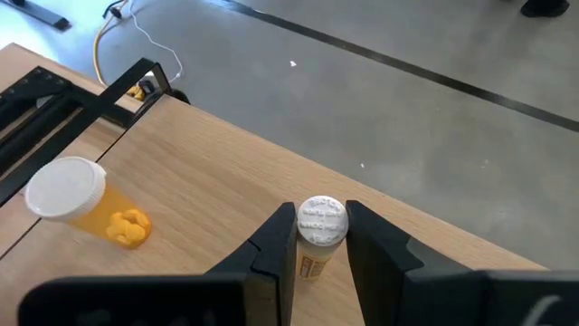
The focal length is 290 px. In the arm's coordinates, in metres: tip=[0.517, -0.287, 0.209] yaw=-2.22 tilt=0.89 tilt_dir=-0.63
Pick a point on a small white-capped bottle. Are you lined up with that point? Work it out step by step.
Small white-capped bottle: pixel (323, 222)
Going straight down, the gripper lands at: (323, 213)
Gap right in the picture ≈ -0.002 m
Gap up in the picture ≈ -0.008 m
Picture right, in the arm's axes = (cos(yaw), sin(yaw)) = (cos(-2.22), sin(-2.22)) = (-0.605, -0.797)
Picture up, in the arm's axes = (-sin(yaw), cos(yaw)) = (0.797, -0.605)
Move = gap right × picture right + gap up × picture up = -0.002 × (-0.605, -0.797) + (-0.008) × (0.797, -0.605) = (-0.005, 0.006) m
New position = tip + move = (0.517, -0.287) + (-0.005, 0.006) = (0.512, -0.281) m
Length of the move = √((-0.005)² + 0.006²) = 0.008 m
Lined up (within 0.02 m)? 0.008 < 0.02, so yes
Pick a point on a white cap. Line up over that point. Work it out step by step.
White cap: pixel (78, 204)
Going straight down, the gripper lands at: (323, 213)
Gap right in the picture ≈ -0.094 m
Gap up in the picture ≈ 0.003 m
Picture right, in the arm's axes = (cos(yaw), sin(yaw)) = (cos(-2.22), sin(-2.22)) = (-0.605, -0.797)
Picture up, in the arm's axes = (-sin(yaw), cos(yaw)) = (0.797, -0.605)
Move = gap right × picture right + gap up × picture up = -0.094 × (-0.605, -0.797) + 0.003 × (0.797, -0.605) = (0.059, 0.073) m
New position = tip + move = (0.517, -0.287) + (0.059, 0.073) = (0.576, -0.214) m
Length of the move = √(0.059² + 0.073²) = 0.094 m
Lined up to begin with (within 0.02 m)? 0.094 ≥ 0.02, so no
